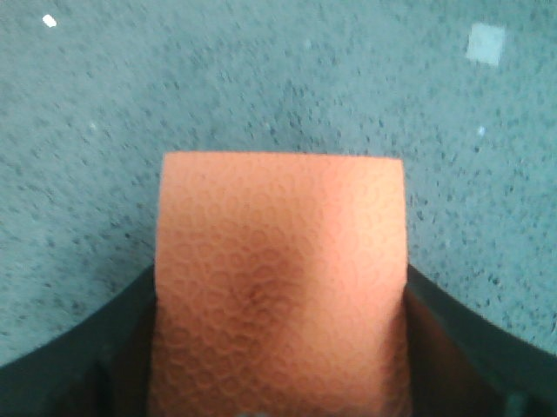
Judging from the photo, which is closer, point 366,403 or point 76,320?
point 366,403

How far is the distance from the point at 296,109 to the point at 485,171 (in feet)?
0.282

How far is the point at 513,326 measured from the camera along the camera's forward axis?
0.164 meters

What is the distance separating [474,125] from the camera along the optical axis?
190 millimetres

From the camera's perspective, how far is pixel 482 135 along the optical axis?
0.619 ft

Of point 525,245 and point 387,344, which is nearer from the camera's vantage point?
point 387,344

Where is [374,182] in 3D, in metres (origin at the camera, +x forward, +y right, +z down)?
(0.103, 0.023, -0.002)

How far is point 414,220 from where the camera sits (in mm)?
178

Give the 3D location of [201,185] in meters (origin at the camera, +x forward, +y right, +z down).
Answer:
(0.103, -0.019, -0.001)

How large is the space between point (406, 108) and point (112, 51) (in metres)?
0.142

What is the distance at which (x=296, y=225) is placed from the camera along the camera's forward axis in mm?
100

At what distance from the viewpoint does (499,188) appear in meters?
0.181

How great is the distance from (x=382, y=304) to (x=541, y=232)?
0.372ft

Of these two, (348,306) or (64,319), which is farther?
(64,319)

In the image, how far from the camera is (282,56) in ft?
0.671

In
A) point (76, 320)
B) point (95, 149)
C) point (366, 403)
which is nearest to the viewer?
point (366, 403)

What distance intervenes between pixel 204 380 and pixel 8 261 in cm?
12.7

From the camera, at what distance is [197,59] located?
0.206 metres

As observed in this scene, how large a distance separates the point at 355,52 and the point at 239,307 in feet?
0.487

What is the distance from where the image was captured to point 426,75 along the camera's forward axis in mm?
199

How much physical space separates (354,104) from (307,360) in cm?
13.0

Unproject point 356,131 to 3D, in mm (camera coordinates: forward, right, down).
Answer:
(191, 35, -26)

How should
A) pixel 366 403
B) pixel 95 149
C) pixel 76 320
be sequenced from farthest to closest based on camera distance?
pixel 95 149, pixel 76 320, pixel 366 403
